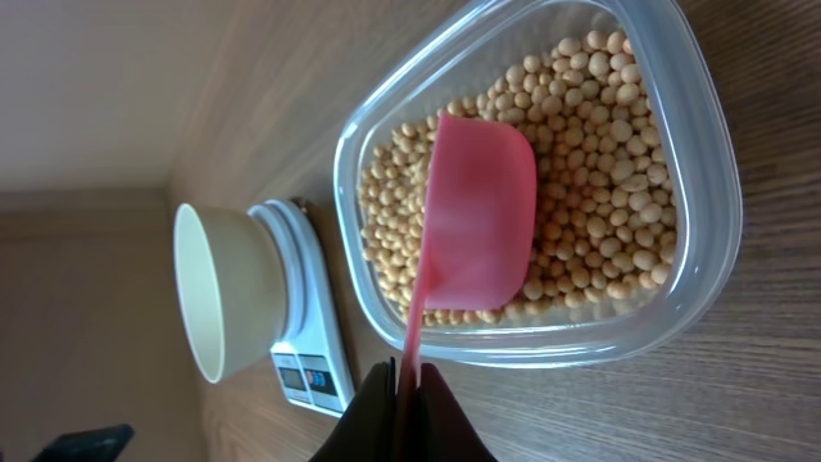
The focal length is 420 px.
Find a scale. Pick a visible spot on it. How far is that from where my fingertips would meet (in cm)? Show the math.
Where the fingertips would meet: pixel (405, 383), depth ≈ 9.5 cm
Scale: pixel (305, 353), depth ≈ 40.4 cm
Ahead = object depth − fingertip depth = 40.4 − 9.5 = 30.9 cm
Right of the fingertips ≈ -9.7 cm
Down from the fingertips ≈ 8.5 cm
Straight-line distance = √(ahead² + right² + down²) = √(30.9² + (-9.7)² + 8.5²) = 33.5 cm
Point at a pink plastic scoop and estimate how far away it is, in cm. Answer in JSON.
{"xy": [480, 204], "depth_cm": 12.9}
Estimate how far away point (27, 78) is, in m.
0.556
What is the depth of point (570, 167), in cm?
15.1
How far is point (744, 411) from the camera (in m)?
0.149
